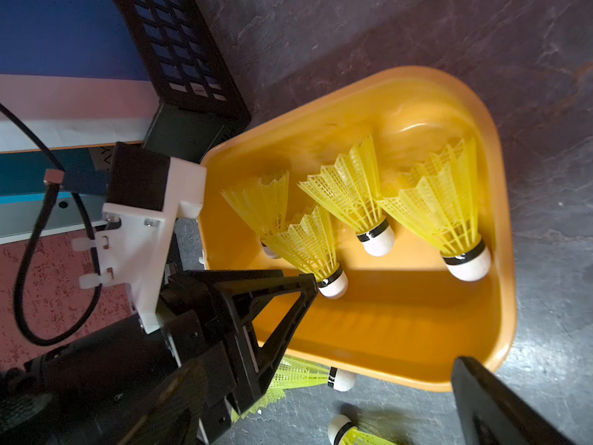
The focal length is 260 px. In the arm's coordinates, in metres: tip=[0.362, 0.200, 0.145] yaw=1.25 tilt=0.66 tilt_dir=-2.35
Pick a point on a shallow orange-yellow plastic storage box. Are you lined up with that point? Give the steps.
Shallow orange-yellow plastic storage box: at (410, 317)
Spot straight below the gripper: (426, 270)
Error right in the image ≈ -0.007 m
Error up in the image ≈ -0.035 m
Image right, in the arm's axes = (cos(yaw), sin(yaw)) = (cos(1.25), sin(1.25)) = (0.315, 0.949)
Image up, in the arm's axes = (-sin(yaw), cos(yaw)) = (-0.949, 0.315)
Move = error right × image right + error up × image up = -0.007 × (0.315, 0.949) + (-0.035) × (-0.949, 0.315) = (0.031, -0.018) m
Goal = tip + move = (0.362, 0.200) + (0.031, -0.018) = (0.393, 0.182) m
Distance to move = √(0.031² + (-0.018)²) = 0.036 m
Lined up (within 0.02 m)? 0.036 ≥ 0.02, so no
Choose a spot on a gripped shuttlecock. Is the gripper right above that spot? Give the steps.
Gripped shuttlecock: at (344, 187)
Spot straight below the gripper: (426, 270)
Error right in the image ≈ -0.045 m
Error up in the image ≈ 0.060 m
Image right, in the arm's axes = (cos(yaw), sin(yaw)) = (cos(1.25), sin(1.25)) = (0.315, 0.949)
Image up, in the arm's axes = (-sin(yaw), cos(yaw)) = (-0.949, 0.315)
Move = error right × image right + error up × image up = -0.045 × (0.315, 0.949) + 0.060 × (-0.949, 0.315) = (-0.071, -0.024) m
Goal = tip + move = (0.362, 0.200) + (-0.071, -0.024) = (0.291, 0.176) m
Distance to move = √((-0.071)² + (-0.024)²) = 0.075 m
Lined up (within 0.02 m)? 0.075 ≥ 0.02, so no
